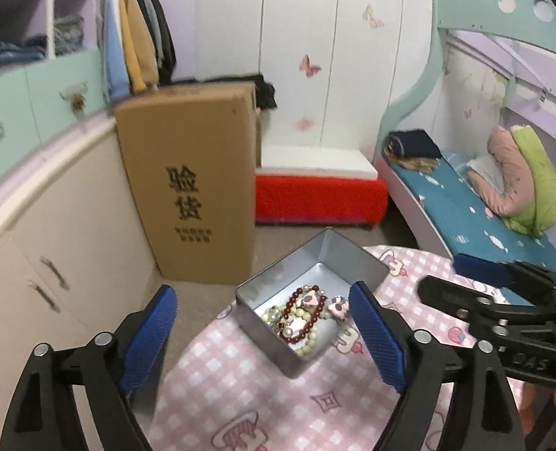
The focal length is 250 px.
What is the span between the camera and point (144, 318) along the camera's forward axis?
81 millimetres

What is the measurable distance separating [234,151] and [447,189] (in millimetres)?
1171

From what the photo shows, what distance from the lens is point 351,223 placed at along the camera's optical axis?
141.8 cm

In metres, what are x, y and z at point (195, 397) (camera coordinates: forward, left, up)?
(0.189, 0.077, -0.170)

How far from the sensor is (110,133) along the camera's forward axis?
2.053 feet

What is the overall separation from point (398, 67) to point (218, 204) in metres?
1.323

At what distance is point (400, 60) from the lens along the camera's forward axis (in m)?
1.095

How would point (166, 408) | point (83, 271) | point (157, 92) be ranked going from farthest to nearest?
point (157, 92)
point (83, 271)
point (166, 408)

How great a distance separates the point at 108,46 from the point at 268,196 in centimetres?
101.8

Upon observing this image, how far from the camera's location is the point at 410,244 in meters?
1.393

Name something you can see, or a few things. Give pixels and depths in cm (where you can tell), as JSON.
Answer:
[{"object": "pink checked tablecloth", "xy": [265, 401], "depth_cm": 19.4}, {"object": "tall cardboard box", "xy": [201, 183], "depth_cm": 78.7}, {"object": "silver metal tin", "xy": [348, 252], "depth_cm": 28.9}, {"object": "beaded bracelets", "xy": [302, 318]}]

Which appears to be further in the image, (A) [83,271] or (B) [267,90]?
(B) [267,90]

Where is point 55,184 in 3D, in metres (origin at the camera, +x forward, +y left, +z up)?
(0.409, 0.537, 0.101)

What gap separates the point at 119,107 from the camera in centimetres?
59.9

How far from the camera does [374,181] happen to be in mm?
1261

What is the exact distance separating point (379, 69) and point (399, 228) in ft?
3.337

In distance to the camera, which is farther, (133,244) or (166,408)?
(133,244)

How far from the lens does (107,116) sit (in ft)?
2.291
